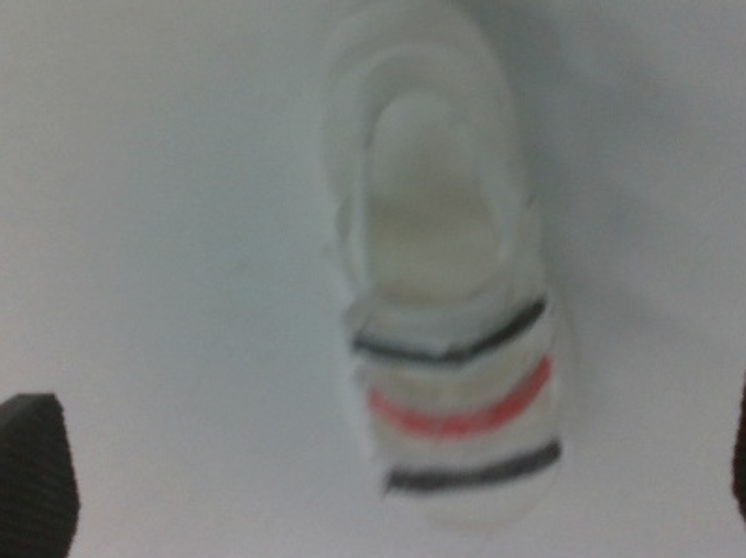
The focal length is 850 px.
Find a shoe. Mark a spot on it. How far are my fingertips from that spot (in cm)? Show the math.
Where the fingertips would meet: at (403, 440), depth ≈ 11.9 cm
Shoe: at (452, 319), depth ≈ 17.3 cm
Ahead = object depth - fingertip depth = 17.3 - 11.9 = 5.4 cm
Right of the fingertips ≈ 1.2 cm
Down from the fingertips ≈ -1.2 cm
Total distance = √(ahead² + right² + down²) = √(5.4² + 1.2² + (-1.2)²) = 5.7 cm
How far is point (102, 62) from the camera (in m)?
0.201
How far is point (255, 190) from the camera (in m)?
0.208
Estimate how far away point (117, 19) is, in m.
0.198
